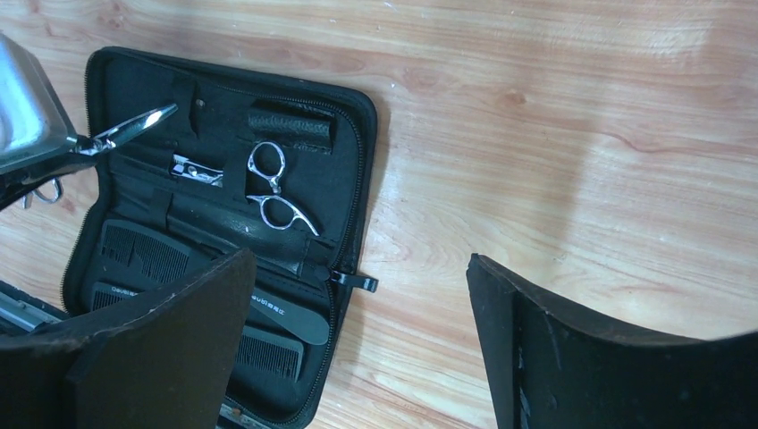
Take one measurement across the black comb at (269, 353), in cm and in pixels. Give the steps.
True size ≈ 2.5 cm
Edges: (265, 370), (276, 334)
Size in the image = sqrt((276 - 265)^2 + (370 - 334)^2) = 38 px
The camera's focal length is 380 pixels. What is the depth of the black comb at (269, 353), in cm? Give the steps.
Depth = focal length * true size / size in the image = 380 * 2.5 / 38 = 25.0 cm
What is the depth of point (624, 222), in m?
0.180
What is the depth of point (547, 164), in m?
0.187
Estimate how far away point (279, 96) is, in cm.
21.4
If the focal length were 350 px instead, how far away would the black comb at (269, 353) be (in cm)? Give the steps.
Depth = focal length * true size / size in the image = 350 * 2.5 / 38 = 23.0 cm
